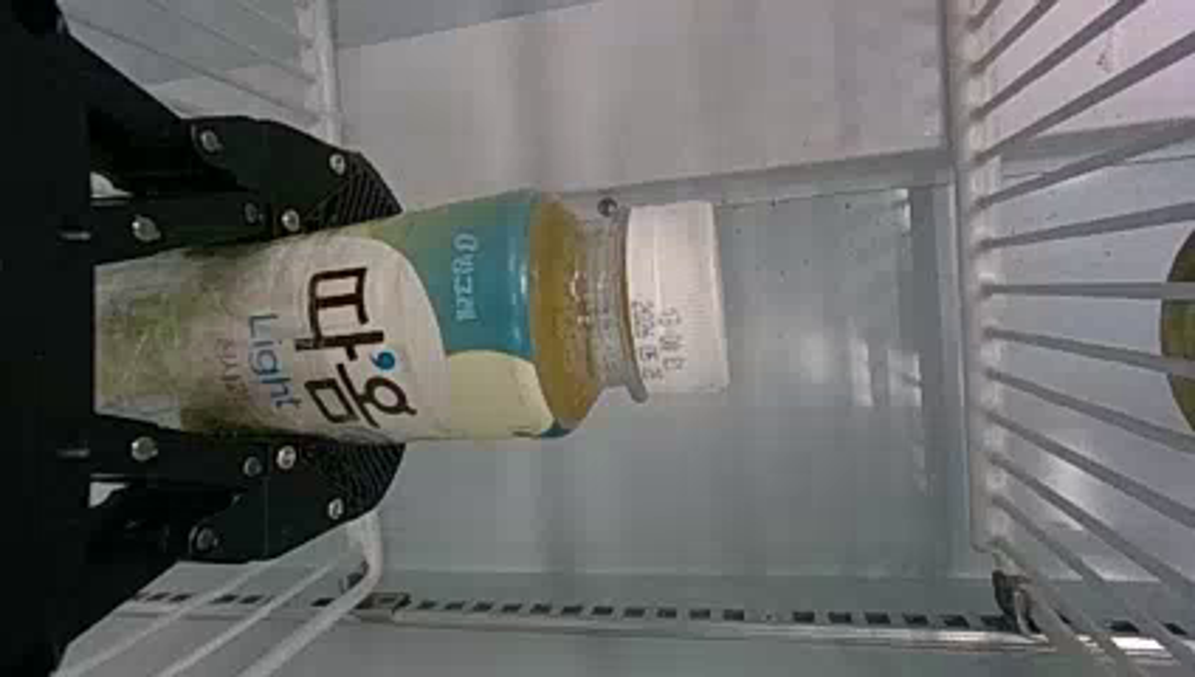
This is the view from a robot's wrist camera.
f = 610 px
Operator: teleop here, will the white cap fit between the pads at 3 centimetres open? True or false?
Robot: true
Operator: How far does the white cap extend at its longest, in cm? Leave out the unit.
Robot: 4
